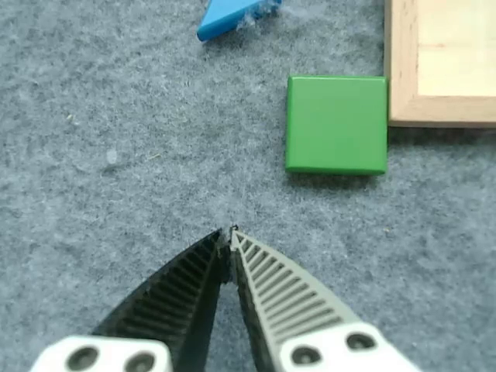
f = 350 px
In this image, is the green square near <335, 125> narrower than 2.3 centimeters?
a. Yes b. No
b
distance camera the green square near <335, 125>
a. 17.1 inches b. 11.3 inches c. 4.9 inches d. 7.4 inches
c
